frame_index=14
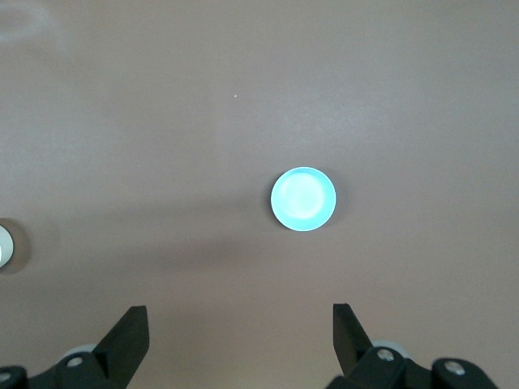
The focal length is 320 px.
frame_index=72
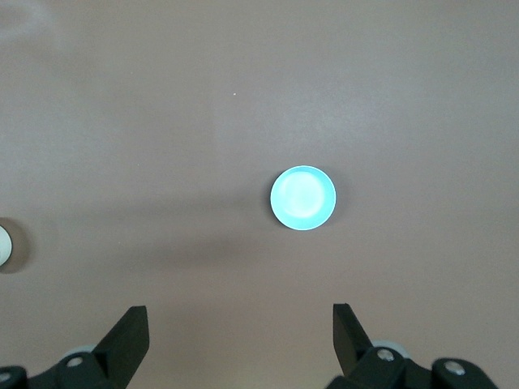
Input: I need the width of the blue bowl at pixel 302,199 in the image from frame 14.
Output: Just about 12.3cm.
